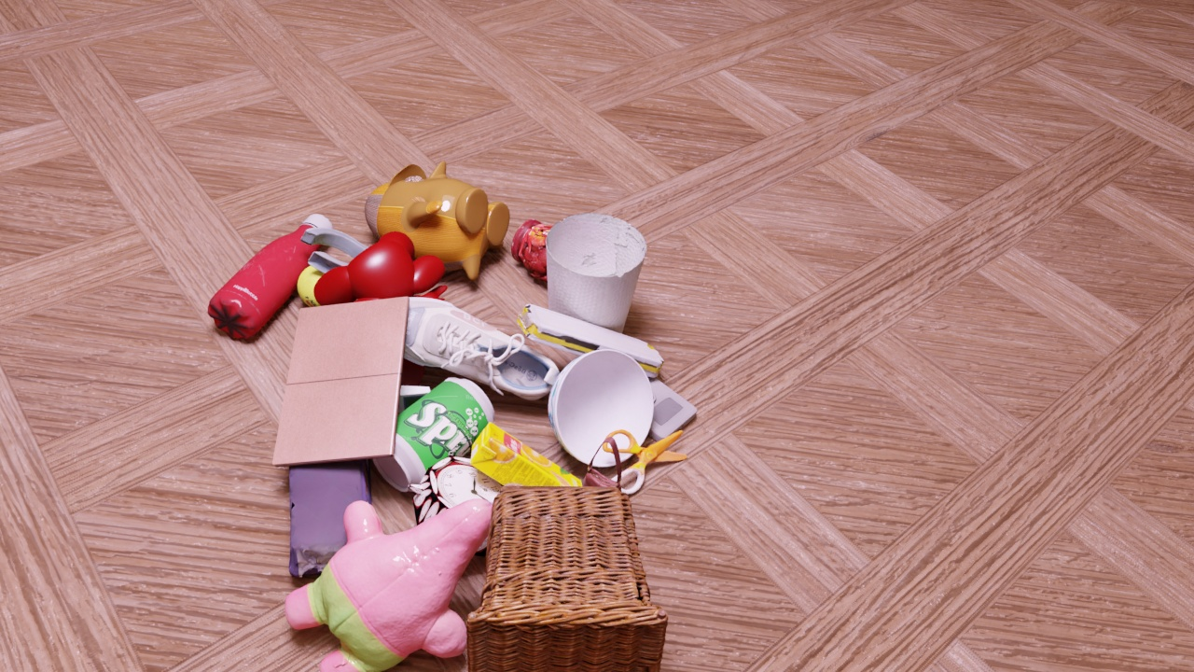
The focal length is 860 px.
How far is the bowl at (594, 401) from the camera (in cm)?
107.7
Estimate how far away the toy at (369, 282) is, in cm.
114.6
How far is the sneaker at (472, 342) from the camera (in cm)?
107.7
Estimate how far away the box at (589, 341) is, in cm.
112.7
